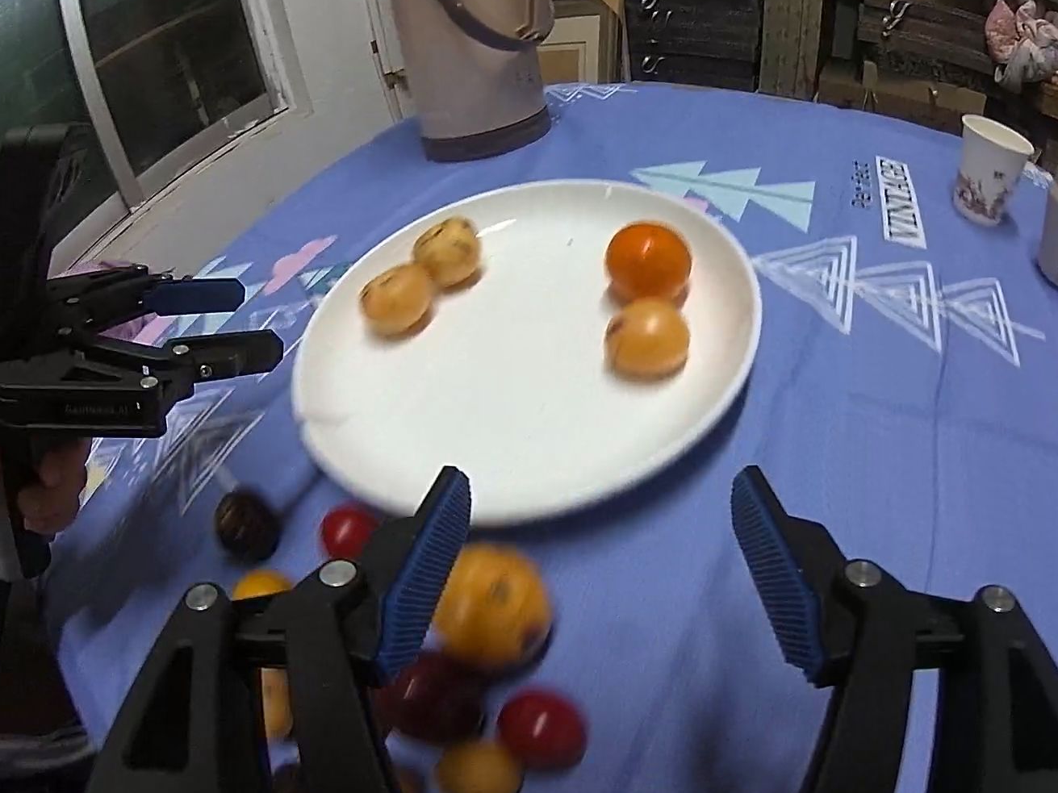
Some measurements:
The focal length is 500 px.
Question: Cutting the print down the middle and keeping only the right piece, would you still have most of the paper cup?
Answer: Yes.

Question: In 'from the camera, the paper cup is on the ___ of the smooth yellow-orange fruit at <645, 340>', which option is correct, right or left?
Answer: Right.

